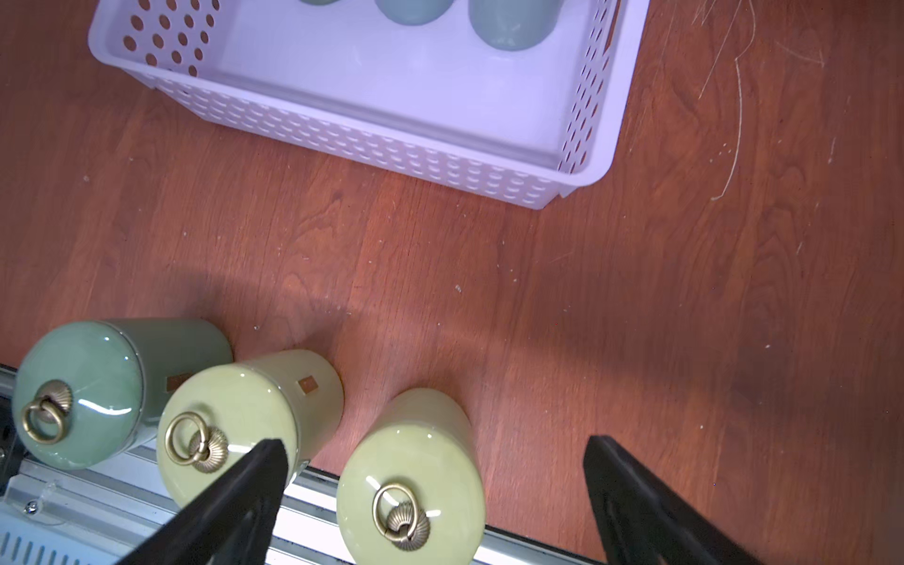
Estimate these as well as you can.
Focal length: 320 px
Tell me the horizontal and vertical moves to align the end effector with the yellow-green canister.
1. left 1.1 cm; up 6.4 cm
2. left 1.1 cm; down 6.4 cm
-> 2
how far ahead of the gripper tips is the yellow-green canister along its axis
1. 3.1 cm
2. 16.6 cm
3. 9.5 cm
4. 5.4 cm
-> 1
